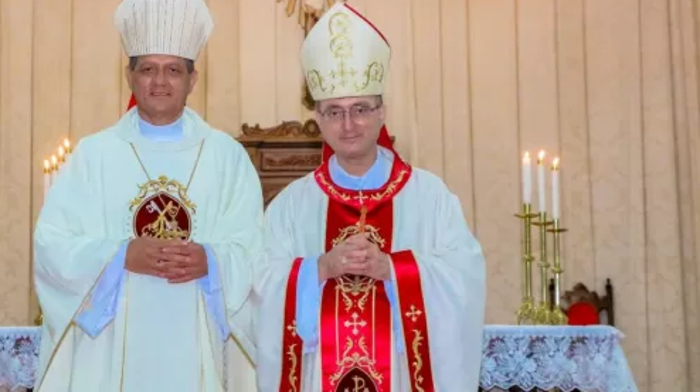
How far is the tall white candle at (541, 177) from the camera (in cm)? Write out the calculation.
Edges: (540, 149), (542, 213)
Actual span ≈ 33.3 cm
Span in pixels = √((542 - 540)² + (213 - 149)²) = 64 px
Focal length ≈ 1080 px
Depth = focal length · actual span / span in pixels = 1080 · 33.3 / 64 = 561.9 cm
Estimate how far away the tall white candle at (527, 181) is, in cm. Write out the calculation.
Edges: (526, 151), (527, 204)
Actual span ≈ 27.9 cm
Span in pixels = √((527 - 526)² + (204 - 151)²) = 53 px
Depth = focal length · actual span / span in pixels = 1080 · 27.9 / 53 = 568.5 cm
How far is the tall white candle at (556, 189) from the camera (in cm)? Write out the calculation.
Edges: (554, 156), (556, 223)
Actual span ≈ 34.4 cm
Span in pixels = √((556 - 554)² + (223 - 156)²) = 67 px
Depth = focal length · actual span / span in pixels = 1080 · 34.4 / 67 = 554.5 cm
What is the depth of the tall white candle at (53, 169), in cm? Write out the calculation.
Edges: (53, 153), (53, 184)
Actual span ≈ 15.9 cm
Span in pixels = 184 - 153 = 31 px
Depth = focal length · actual span / span in pixels = 1080 · 15.9 / 31 = 553.9 cm
